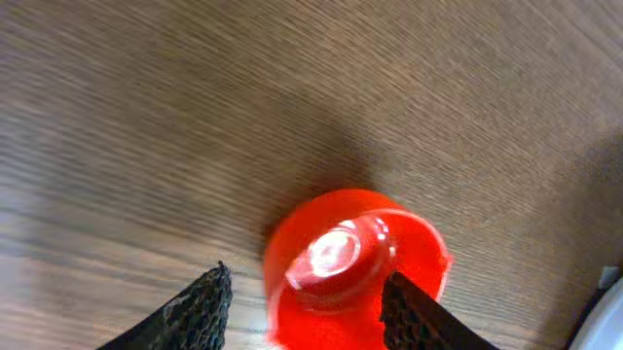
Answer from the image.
please estimate depth for the scoop at (351, 258)
Answer in a sentence.
=> It's about 11.9 cm away.
Camera distance of the surface at (283, 16)? Answer in a sentence.
=> The camera is 10.7 cm from the surface at (283, 16).
Need the closer of the surface at (186, 229) and the surface at (499, 91) to the camera. Answer in a sentence.
=> Pretty sure it's the surface at (186, 229).
I'm checking: the surface at (406, 142) further than 6 cm from the camera?
=> Yes.
